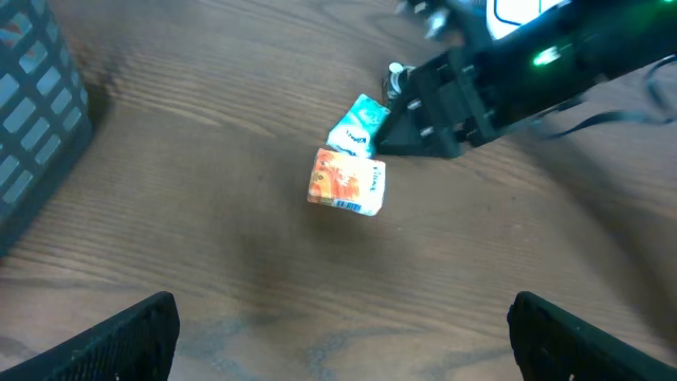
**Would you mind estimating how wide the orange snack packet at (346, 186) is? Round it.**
I'd put it at 8 cm.

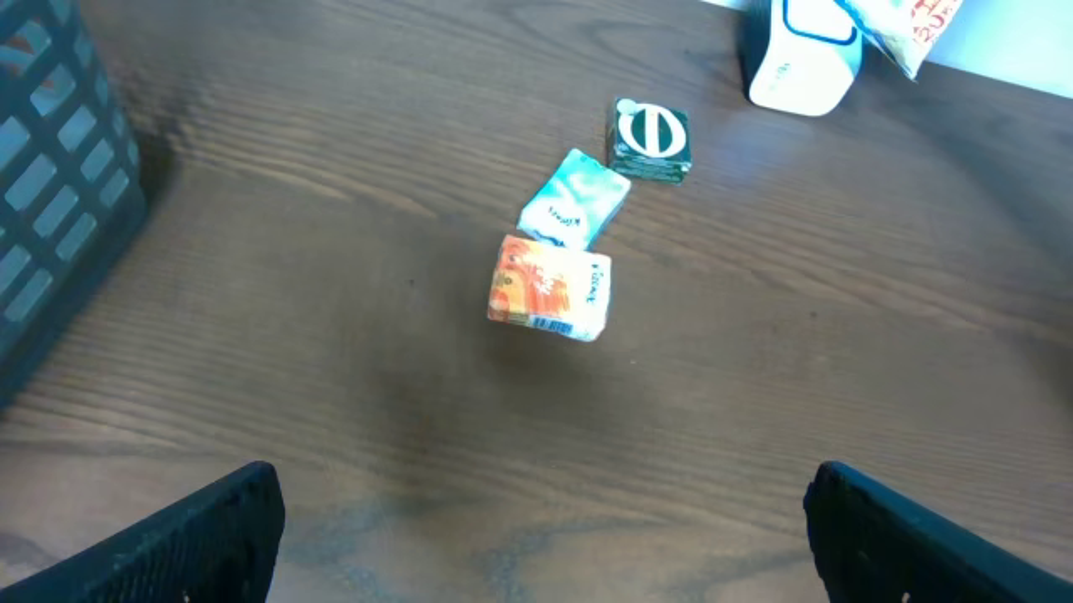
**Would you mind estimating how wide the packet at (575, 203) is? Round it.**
I'd put it at 5 cm.

